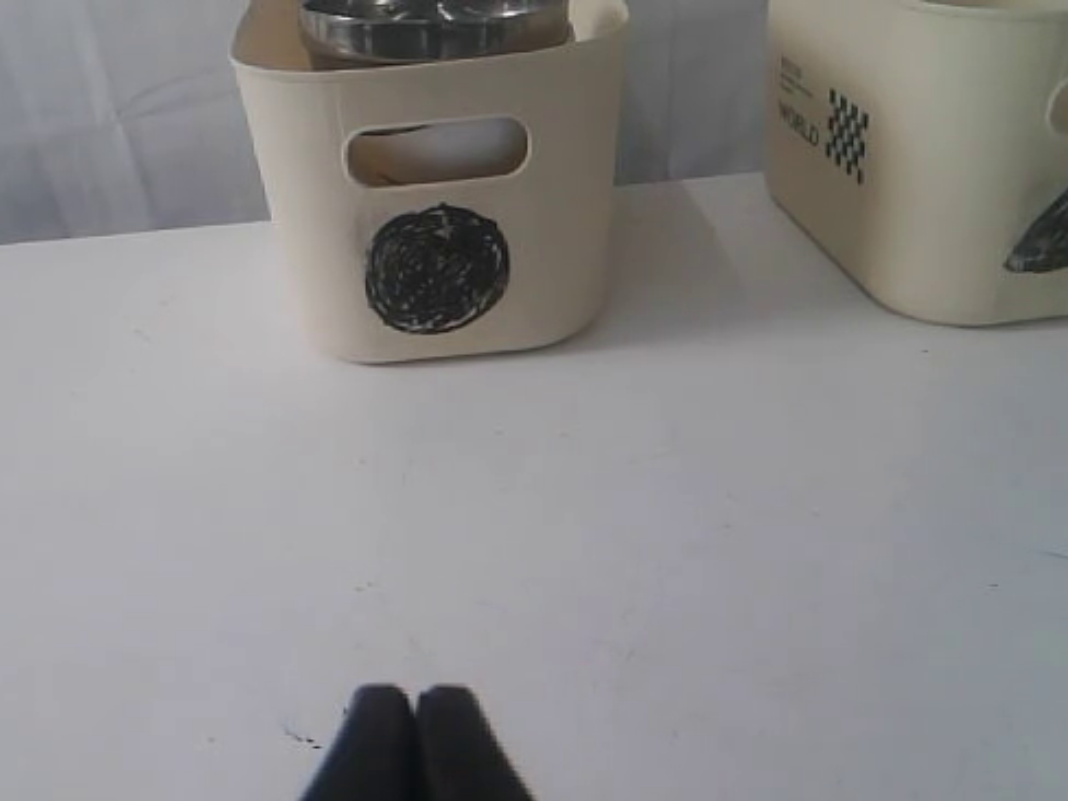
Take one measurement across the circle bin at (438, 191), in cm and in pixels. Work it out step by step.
Real size ≈ 15.5 cm
Edges: (263, 181), (611, 181)
Size in the image = 611 - 263 = 348 px
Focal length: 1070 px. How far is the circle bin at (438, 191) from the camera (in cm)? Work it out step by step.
Depth = focal length * real size / size in the image = 1070 * 15.5 / 348 = 47.7 cm
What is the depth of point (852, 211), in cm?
53.4
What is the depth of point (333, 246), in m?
0.49
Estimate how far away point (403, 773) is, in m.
0.10
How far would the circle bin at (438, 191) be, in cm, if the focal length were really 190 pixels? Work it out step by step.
Depth = focal length * real size / size in the image = 190 * 15.5 / 348 = 8.5 cm
